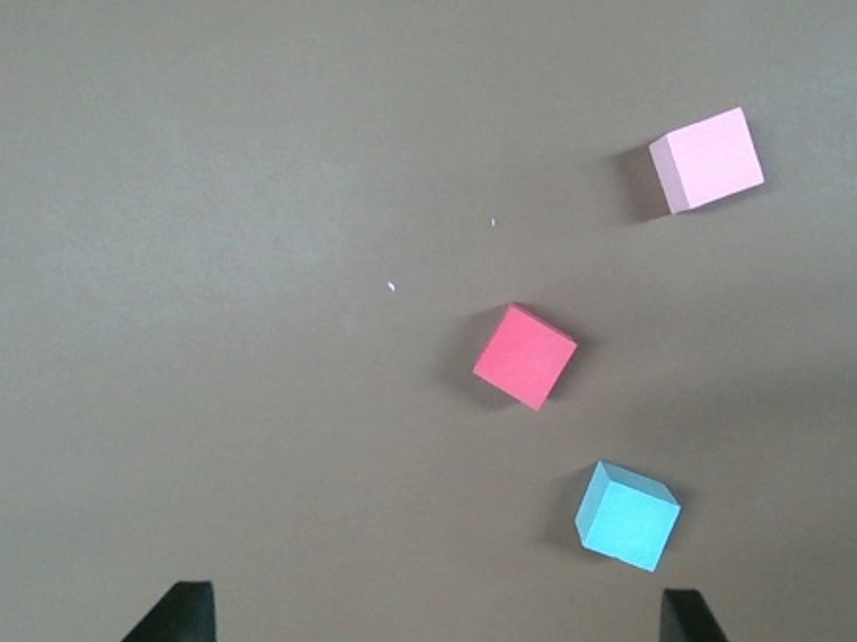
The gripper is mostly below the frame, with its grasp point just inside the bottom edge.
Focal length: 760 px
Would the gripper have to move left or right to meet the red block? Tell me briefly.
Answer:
Hmm, right.
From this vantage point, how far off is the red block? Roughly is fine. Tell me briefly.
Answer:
Roughly 0.58 meters from the viewpoint.
